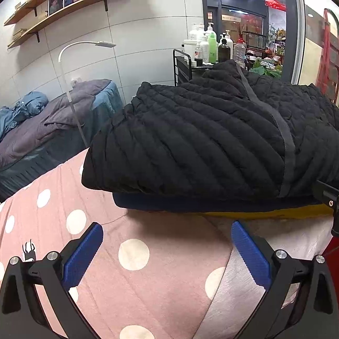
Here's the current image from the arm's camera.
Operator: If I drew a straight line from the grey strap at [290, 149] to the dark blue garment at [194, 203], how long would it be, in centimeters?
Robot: 16.5 centimeters
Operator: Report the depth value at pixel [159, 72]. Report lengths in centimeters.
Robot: 117.2 centimeters or so.
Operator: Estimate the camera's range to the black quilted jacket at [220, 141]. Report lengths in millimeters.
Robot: Roughly 162 millimeters from the viewpoint.
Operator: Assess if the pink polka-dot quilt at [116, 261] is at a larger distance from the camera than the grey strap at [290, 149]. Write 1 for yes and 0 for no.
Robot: 1
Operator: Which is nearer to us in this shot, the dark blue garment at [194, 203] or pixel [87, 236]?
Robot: pixel [87, 236]
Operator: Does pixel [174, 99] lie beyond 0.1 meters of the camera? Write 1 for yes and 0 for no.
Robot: 1
